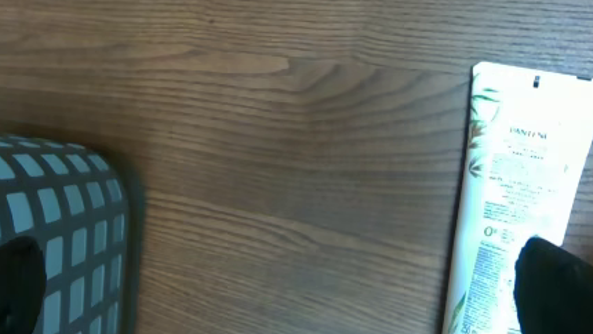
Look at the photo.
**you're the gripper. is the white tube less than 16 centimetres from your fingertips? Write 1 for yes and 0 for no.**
0

